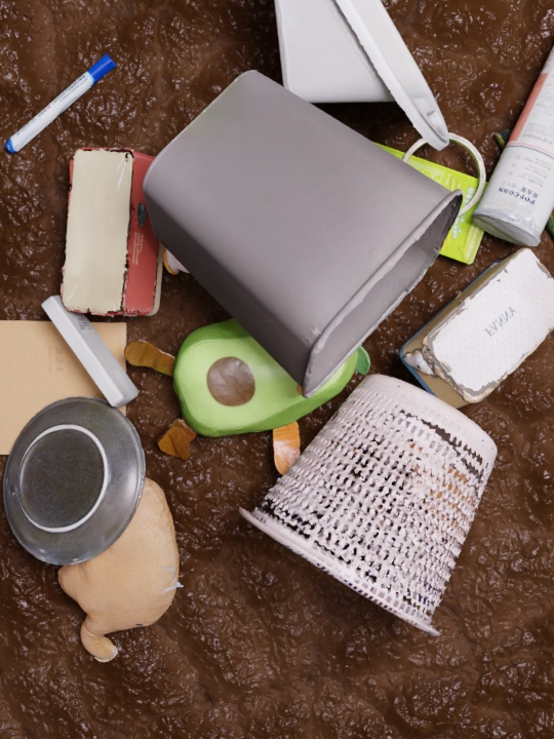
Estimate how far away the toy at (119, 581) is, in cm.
102.0
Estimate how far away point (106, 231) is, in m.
0.924
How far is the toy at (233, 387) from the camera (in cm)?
97.6
